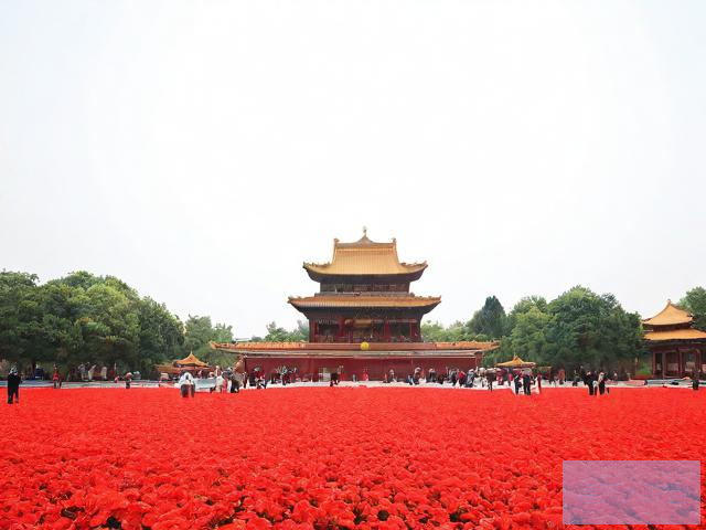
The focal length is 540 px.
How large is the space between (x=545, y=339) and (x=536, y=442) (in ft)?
133

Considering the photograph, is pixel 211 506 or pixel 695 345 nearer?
pixel 211 506

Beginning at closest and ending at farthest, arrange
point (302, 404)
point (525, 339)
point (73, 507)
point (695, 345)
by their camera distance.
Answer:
point (73, 507) < point (302, 404) < point (695, 345) < point (525, 339)

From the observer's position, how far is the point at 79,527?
4.30 metres

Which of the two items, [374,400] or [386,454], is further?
[374,400]

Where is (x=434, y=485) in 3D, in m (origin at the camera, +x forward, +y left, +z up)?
(5.70, -0.85, -2.31)

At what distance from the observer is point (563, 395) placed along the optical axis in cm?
2244

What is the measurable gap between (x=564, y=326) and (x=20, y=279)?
170 ft

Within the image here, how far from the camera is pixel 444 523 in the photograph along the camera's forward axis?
4379mm

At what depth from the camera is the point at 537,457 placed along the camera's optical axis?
7.30m

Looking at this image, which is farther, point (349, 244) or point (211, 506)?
point (349, 244)

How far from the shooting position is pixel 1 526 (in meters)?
4.23

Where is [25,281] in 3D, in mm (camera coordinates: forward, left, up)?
(54938, 33056, -1617)

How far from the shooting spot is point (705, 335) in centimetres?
4519

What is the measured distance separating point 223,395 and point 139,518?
61.2 feet

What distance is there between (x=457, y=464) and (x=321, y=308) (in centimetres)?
3737

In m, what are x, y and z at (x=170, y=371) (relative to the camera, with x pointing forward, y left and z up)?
(47.53, 15.96, -9.31)

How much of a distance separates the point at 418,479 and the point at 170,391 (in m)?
23.8

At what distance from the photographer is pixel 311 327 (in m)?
45.2

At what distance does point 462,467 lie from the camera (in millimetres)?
6469

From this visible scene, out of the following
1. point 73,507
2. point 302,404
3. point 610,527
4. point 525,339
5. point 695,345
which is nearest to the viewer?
point 610,527

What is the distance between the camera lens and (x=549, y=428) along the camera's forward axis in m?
10.8

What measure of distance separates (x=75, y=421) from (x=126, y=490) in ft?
27.1
